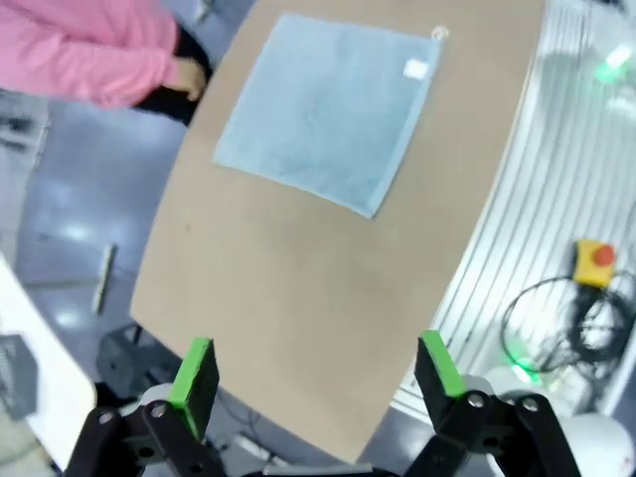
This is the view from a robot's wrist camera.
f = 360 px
**What's the depth to point (621,264)?
a: 53.7cm b: 26.8cm**
a

**What's the range from the camera to point (240,133)?
a: 117.1cm b: 67.3cm**
b

**How far does the camera sit from point (149,136)?
a: 820.0cm b: 192.9cm c: 397.8cm d: 93.6cm**
b

**Say the depth of point (51,22).
a: 51.0cm b: 35.5cm**
a

**How far is point (149,136) to point (421,186)?
a: 332.4cm b: 586.9cm c: 1036.0cm d: 188.3cm**
d

**Estimate the real-world distance between point (51,22) and point (507,43).
a: 91.4cm b: 166.3cm**
a

